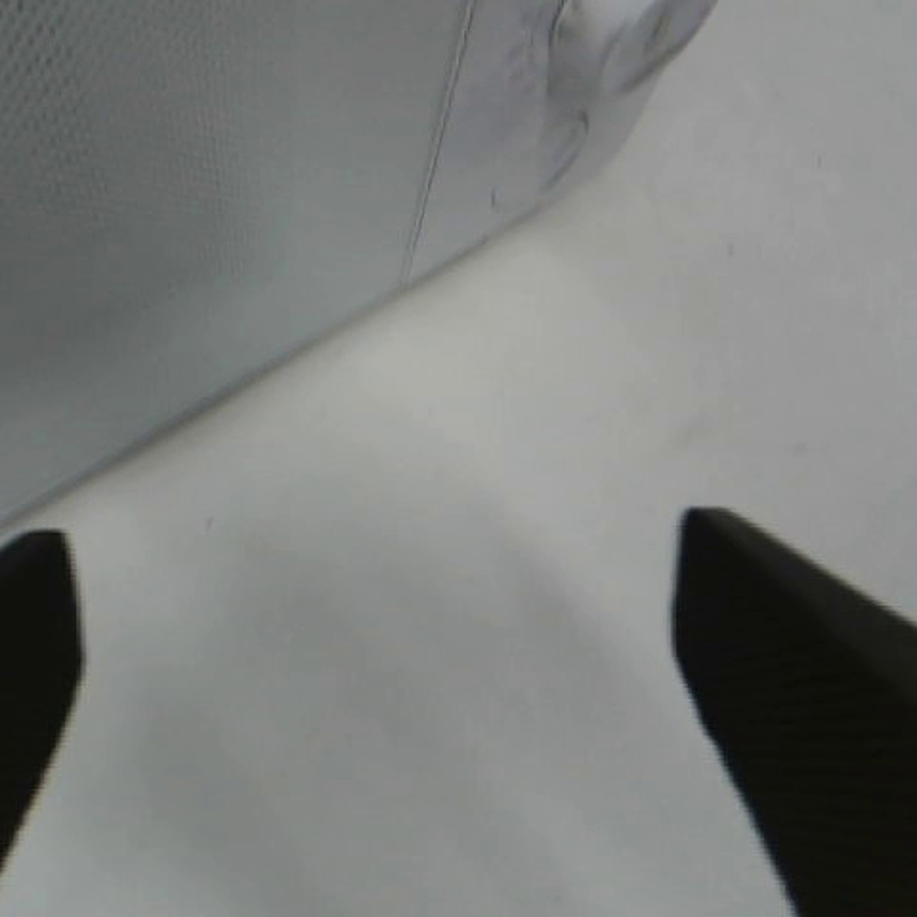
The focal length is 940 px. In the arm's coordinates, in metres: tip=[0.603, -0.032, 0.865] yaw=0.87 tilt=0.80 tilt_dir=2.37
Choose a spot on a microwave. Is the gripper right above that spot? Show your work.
Microwave: pixel (62, 218)
Spot straight below the gripper: (325, 758)
Offset right in the picture ≈ -0.054 m
Offset up in the picture ≈ 0.078 m
Picture right, in the arm's axes = (cos(yaw), sin(yaw)) = (cos(0.87), sin(0.87)) = (0.645, 0.764)
Picture up, in the arm's axes = (-sin(yaw), cos(yaw)) = (-0.764, 0.645)
Move = offset right × picture right + offset up × picture up = -0.054 × (0.645, 0.764) + 0.078 × (-0.764, 0.645) = (-0.094, 0.009) m
New position = tip + move = (0.603, -0.032) + (-0.094, 0.009) = (0.509, -0.023) m
Distance to move = √((-0.094)² + 0.009²) = 0.094 m
Lined up (within 0.02 m)? 0.094 ≥ 0.02, so no
